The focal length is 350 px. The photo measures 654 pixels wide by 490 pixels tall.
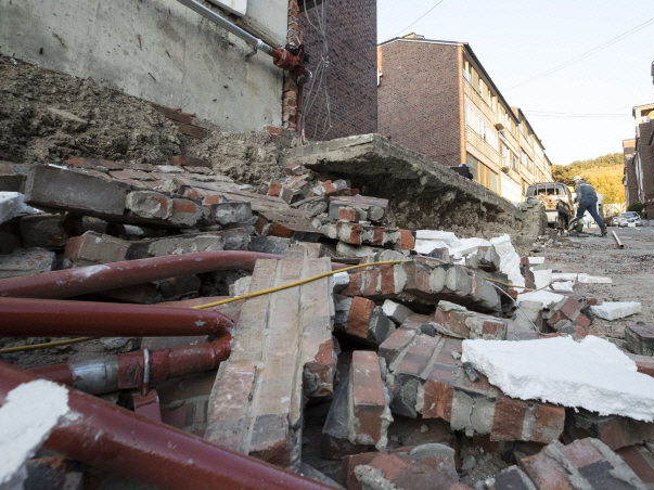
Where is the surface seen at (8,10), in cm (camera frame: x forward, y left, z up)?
(310, 273, 202)

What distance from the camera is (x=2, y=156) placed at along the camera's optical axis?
293cm

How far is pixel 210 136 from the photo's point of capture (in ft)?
15.0

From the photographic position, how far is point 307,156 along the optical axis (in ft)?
14.6

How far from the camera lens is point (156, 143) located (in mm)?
3825

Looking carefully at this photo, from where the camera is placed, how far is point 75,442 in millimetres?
768

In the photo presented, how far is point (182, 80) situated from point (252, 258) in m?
3.21

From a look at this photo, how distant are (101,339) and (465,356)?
1.73 metres

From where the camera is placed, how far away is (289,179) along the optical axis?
14.2ft

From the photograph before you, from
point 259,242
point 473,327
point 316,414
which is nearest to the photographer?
point 316,414

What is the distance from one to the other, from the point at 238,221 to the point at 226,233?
0.68 ft

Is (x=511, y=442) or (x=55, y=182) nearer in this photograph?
(x=511, y=442)

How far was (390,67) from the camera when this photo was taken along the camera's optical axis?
2252 centimetres

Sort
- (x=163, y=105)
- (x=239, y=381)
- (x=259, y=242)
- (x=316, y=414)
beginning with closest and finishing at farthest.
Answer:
(x=239, y=381) < (x=316, y=414) < (x=259, y=242) < (x=163, y=105)

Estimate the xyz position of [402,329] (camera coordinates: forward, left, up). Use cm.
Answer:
(194, -42, -47)

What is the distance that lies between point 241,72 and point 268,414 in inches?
193

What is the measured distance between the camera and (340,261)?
2.77m

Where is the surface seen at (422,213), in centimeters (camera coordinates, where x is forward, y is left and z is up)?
(546, -150, 50)

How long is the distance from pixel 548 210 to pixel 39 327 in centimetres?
1614

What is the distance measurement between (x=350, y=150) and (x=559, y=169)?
68.4m

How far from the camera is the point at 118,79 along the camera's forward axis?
376 centimetres

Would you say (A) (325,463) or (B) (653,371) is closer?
(A) (325,463)

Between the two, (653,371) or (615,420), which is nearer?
(615,420)
